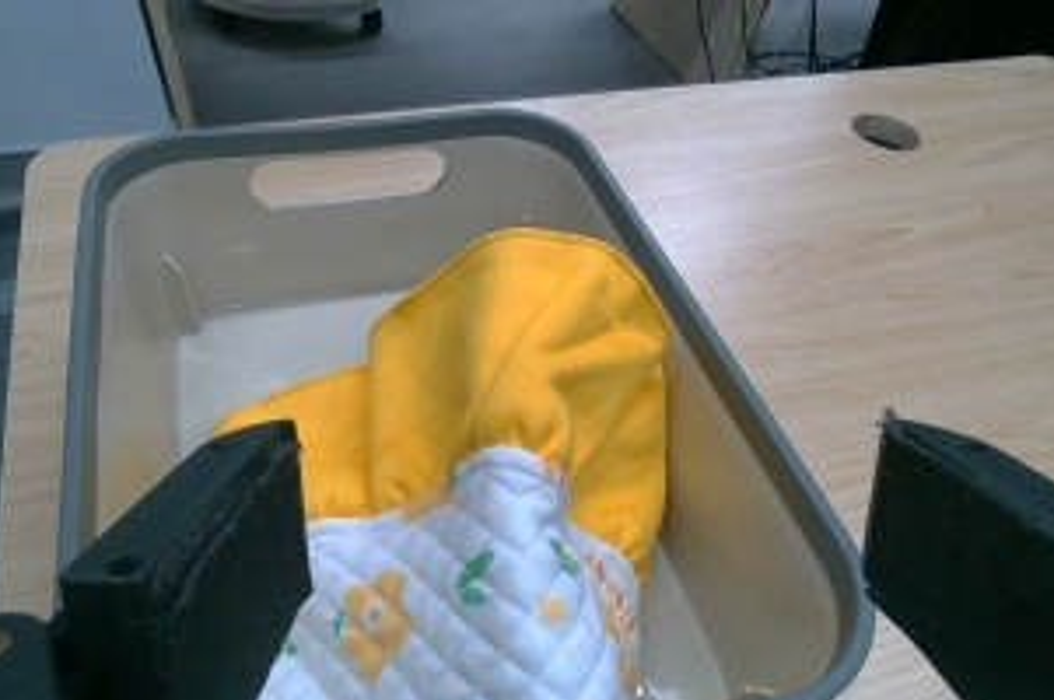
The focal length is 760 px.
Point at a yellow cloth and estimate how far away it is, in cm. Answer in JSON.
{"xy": [519, 344], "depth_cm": 21.5}
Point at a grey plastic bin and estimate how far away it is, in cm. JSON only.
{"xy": [253, 246], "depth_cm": 33.5}
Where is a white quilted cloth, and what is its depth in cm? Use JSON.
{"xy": [453, 673], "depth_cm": 19.2}
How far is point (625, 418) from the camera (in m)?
0.251
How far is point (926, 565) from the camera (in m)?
0.087
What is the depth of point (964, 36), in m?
1.015
